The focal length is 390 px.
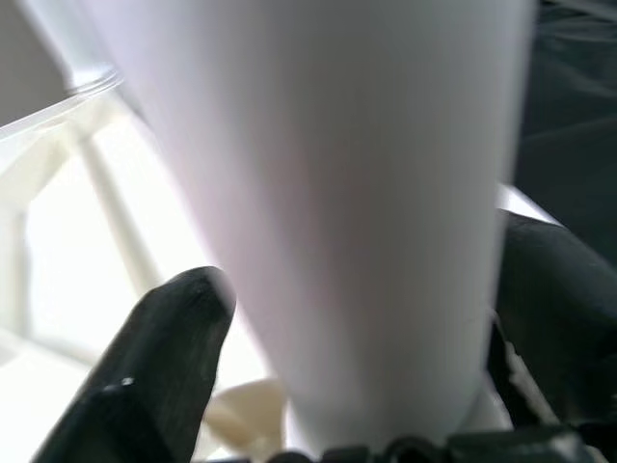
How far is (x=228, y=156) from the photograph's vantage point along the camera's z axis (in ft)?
0.21

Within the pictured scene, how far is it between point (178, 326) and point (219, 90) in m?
0.04

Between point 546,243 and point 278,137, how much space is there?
0.05m

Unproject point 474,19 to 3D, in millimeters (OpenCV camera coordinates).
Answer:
(23, -29, 54)

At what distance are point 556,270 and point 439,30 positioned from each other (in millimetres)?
43

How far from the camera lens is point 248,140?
60 mm

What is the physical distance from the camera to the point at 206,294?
0.08 m

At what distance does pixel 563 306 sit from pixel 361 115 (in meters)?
0.04

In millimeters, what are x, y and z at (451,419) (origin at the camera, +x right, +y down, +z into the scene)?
(26, 35, 72)

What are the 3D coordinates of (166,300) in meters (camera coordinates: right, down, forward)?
(-0.028, 0.014, 0.076)

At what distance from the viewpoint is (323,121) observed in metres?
0.06

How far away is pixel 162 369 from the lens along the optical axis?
0.06m

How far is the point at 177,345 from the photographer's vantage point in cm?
6.8

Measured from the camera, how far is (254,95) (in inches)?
2.17

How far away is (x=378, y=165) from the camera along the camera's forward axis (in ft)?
0.20

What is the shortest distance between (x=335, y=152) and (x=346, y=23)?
0.02m

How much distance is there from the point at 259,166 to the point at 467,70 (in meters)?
0.03

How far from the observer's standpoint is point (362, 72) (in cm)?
5.3
